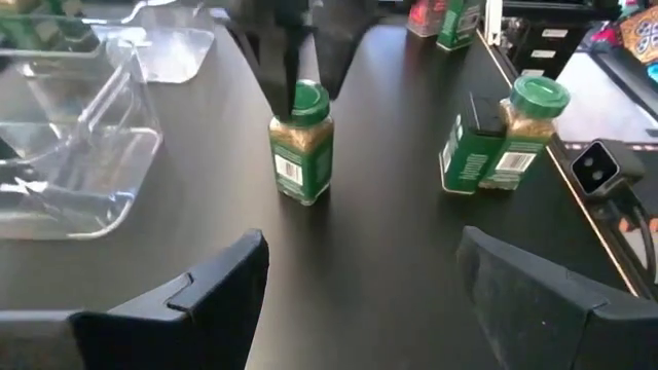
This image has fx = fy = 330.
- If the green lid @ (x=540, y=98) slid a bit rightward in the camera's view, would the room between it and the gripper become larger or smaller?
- Larger
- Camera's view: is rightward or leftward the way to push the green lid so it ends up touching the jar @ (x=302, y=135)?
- Leftward
